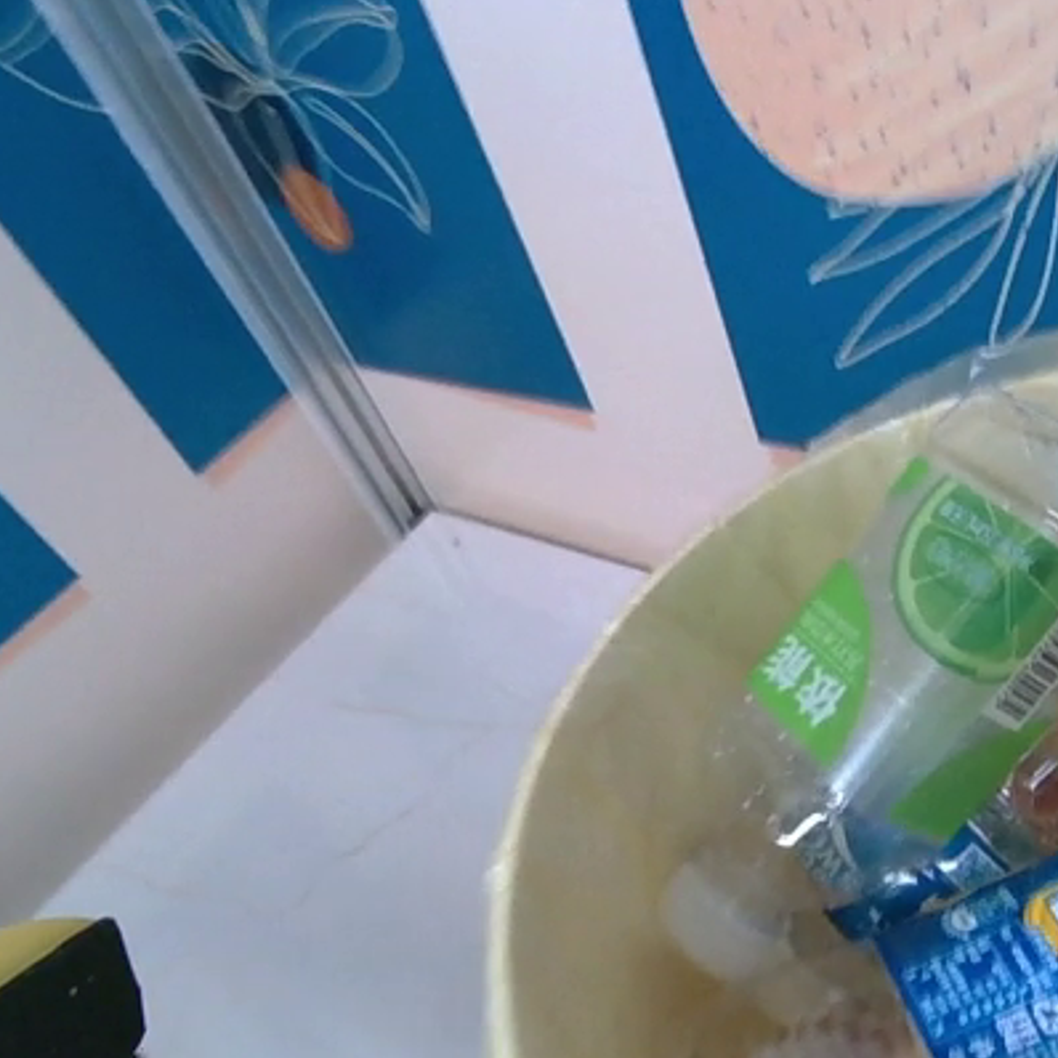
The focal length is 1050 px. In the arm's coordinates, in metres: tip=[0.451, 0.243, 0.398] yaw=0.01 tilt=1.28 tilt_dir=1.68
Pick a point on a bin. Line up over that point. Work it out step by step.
Bin: at (554, 844)
Spot straight below the gripper: below the image
Offset right in the image ≈ -0.054 m
Offset up in the image ≈ 0.090 m
Image right, in the arm's axes = (cos(yaw), sin(yaw)) = (cos(0.01), sin(0.01)) = (1.000, 0.010)
Image up, in the arm's axes = (-sin(yaw), cos(yaw)) = (-0.010, 1.000)
Move = offset right × image right + offset up × image up = -0.054 × (1.000, 0.010) + 0.090 × (-0.010, 1.000) = (-0.055, 0.089) m
Goal = tip + move = (0.451, 0.243) + (-0.055, 0.089) = (0.396, 0.332) m
Distance to move = √((-0.055)² + 0.089²) = 0.105 m
Lined up before moving (within 0.02 m)? 0.105 ≥ 0.02, so no
